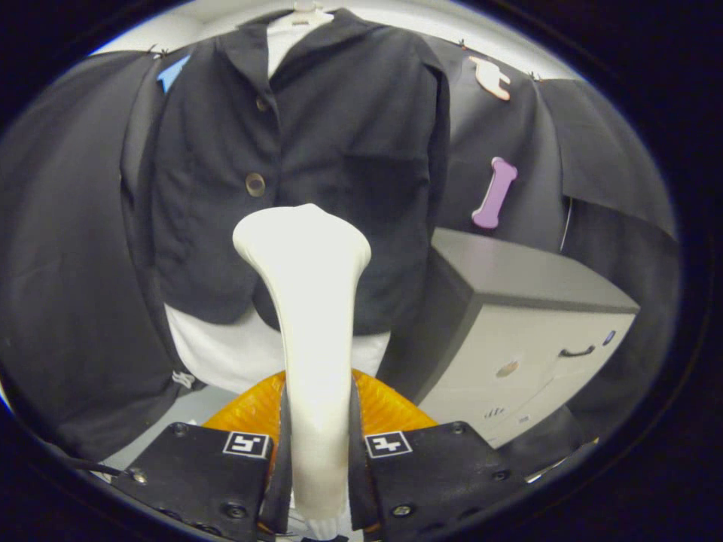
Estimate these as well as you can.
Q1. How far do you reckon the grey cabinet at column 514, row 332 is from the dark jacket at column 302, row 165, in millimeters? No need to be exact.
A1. around 281 mm

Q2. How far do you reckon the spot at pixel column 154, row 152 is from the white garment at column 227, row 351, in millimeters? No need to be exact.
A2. around 318 mm

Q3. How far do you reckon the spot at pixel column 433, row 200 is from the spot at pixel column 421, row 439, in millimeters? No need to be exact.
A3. around 263 mm

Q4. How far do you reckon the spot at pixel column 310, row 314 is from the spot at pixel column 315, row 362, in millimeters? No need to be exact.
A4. around 29 mm

